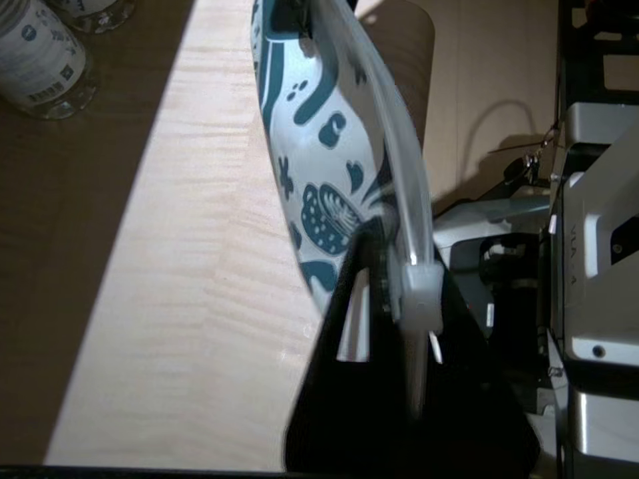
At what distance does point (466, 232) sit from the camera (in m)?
0.816

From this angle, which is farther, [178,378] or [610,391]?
[610,391]

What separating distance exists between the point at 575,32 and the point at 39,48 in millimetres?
546

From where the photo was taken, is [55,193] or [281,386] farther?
[55,193]

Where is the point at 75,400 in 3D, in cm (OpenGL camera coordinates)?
(-15.6, -10.4, -28.8)

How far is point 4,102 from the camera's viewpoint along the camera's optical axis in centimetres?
37.1

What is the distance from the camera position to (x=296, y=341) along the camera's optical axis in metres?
0.284

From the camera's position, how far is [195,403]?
279 mm

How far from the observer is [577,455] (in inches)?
14.21

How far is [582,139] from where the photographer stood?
0.448 meters

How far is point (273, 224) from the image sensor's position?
1.023ft

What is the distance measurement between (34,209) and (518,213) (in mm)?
765

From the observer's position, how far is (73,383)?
0.957 feet

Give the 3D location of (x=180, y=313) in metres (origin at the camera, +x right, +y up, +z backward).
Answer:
(-0.093, -0.050, -0.299)

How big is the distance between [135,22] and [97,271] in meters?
0.219

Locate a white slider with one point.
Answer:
[422,293]

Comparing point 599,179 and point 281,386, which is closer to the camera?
point 281,386

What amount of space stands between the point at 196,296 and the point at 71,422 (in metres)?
0.108
